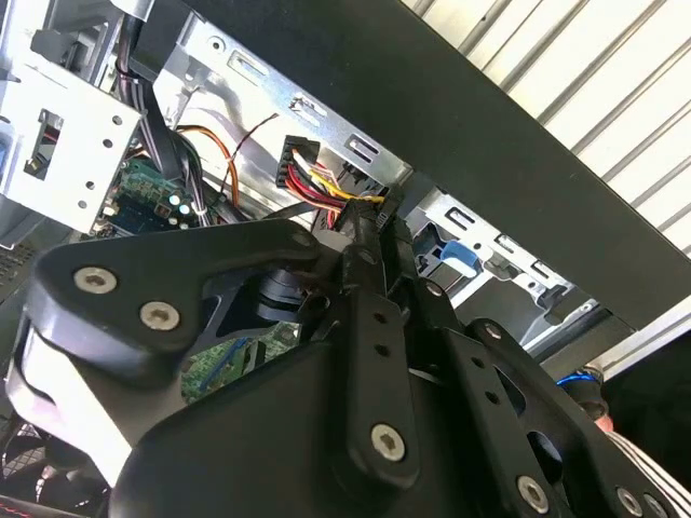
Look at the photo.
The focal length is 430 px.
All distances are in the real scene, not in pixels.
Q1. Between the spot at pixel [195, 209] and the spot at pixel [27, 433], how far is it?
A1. 257 mm.

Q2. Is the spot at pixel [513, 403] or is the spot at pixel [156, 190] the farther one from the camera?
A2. The spot at pixel [156, 190].

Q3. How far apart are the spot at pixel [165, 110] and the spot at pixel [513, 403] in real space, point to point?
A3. 234 mm.

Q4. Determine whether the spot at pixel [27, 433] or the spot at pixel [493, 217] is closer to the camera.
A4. The spot at pixel [493, 217].

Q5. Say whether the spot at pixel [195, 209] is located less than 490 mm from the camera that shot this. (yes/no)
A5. Yes.

